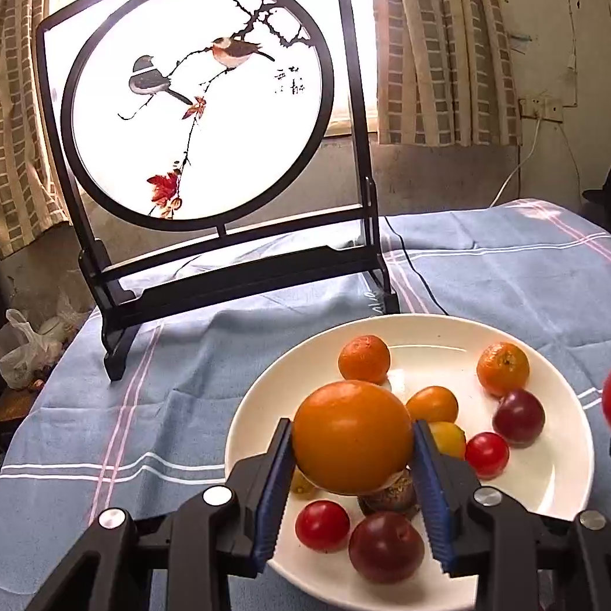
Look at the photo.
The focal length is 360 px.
In top-left-origin pixel coordinates, would checking whether the y of the red tomato at pixel (322,526) exceeds the y of the orange at pixel (351,429) return true?
yes
Suppose both were swapped for identical balls at the same spots. Which ball would appear tinier, the red tomato at pixel (322,526) or the orange at pixel (351,429)?
the red tomato
If someone viewed this photo upside down, would the orange at pixel (351,429) look higher than the red tomato at pixel (322,526) to them?
no
